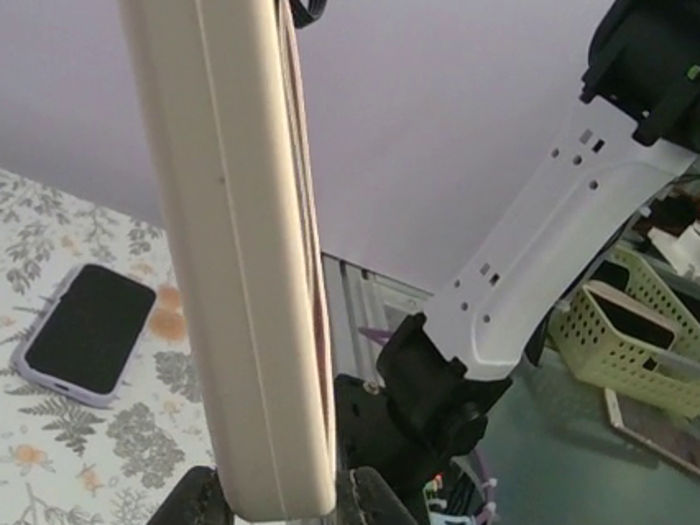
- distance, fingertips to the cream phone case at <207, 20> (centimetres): 6.7
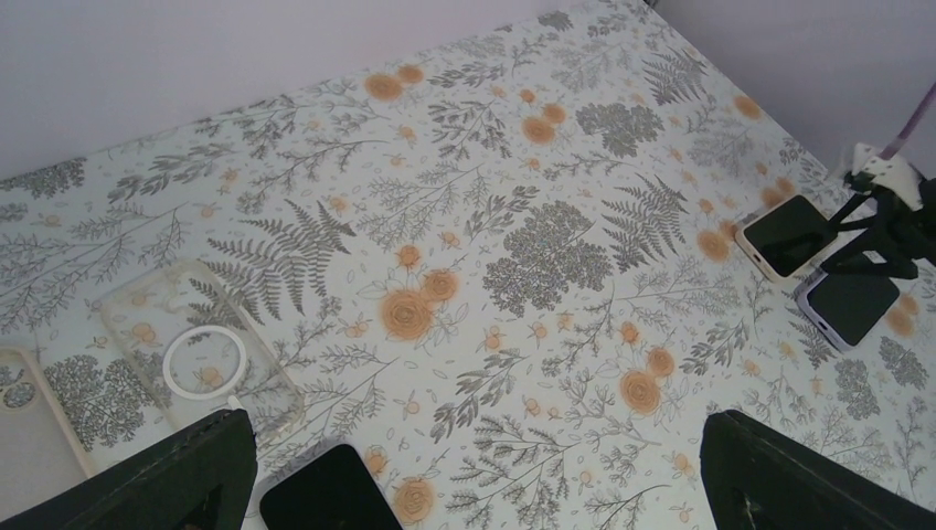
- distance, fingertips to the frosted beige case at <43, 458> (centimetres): 34.3
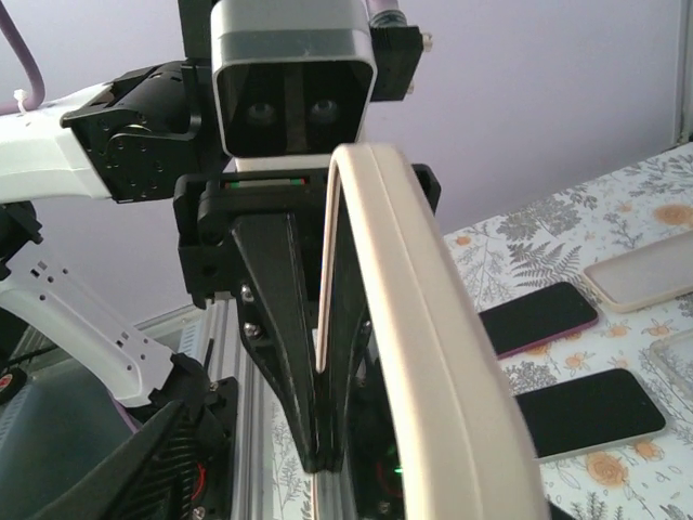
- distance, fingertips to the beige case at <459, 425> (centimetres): 5.3
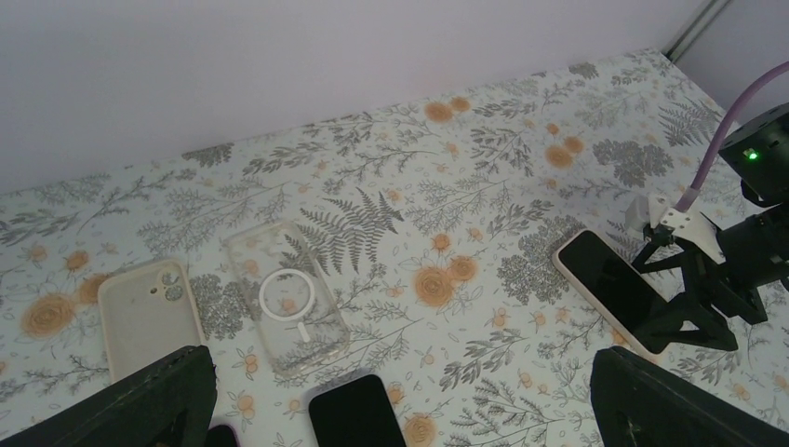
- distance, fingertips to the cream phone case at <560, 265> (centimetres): 41.8
